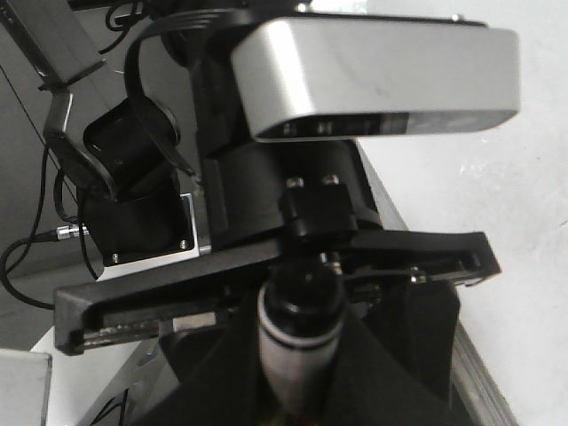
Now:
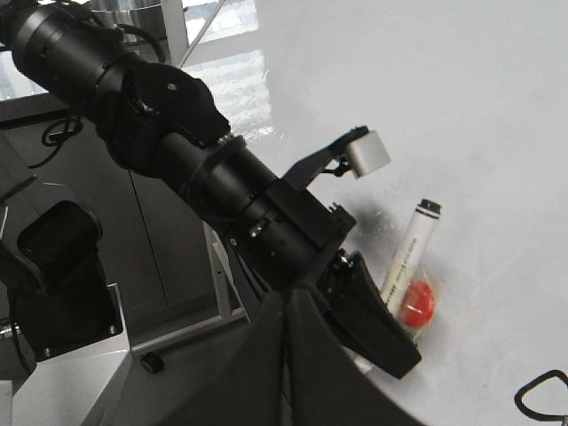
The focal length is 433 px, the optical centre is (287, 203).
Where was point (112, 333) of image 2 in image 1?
[183, 248]
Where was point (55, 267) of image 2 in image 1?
[126, 172]
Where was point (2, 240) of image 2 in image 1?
[65, 133]
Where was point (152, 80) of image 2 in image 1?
moved
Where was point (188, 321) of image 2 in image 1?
hidden
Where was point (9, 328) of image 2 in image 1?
[77, 228]
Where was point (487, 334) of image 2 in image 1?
out of view
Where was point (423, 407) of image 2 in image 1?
out of view
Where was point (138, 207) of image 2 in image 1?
hidden
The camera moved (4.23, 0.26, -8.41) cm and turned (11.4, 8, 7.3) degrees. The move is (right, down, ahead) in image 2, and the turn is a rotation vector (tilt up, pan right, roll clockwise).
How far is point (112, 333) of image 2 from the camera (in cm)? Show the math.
Same point in image 1: (183, 248)
Lens distortion: small
Corrected for the turn = (183, 248) rotated by (-11.4, -8, -7.3) degrees = (123, 361)
Shift in y = 361 - 333 = 28 px
Pixels from centre = 361 - 203 = 158 px
Depth = (focal length · move down - pixels from centre · move ahead) / shift = (433 · 0.26 - 158 · (-8.41)) / 28 = (112.58 - (-1328.78)) / 28 = 1441.36 / 28 = 51.5 cm
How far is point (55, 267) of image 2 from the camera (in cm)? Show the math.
Same point in image 1: (126, 172)
Lens distortion: small
Corrected for the turn = (126, 172) rotated by (-11.4, -8, -7.3) degrees = (53, 286)
Shift in y = 286 - 267 = 19 px
Pixels from centre = 286 - 203 = 83 px
Depth = (focal length · move down - pixels from centre · move ahead) / shift = (433 · 0.26 - 83 · (-8.41)) / 19 = (112.58 - (-698.03)) / 19 = 810.61 / 19 = 42.7 cm
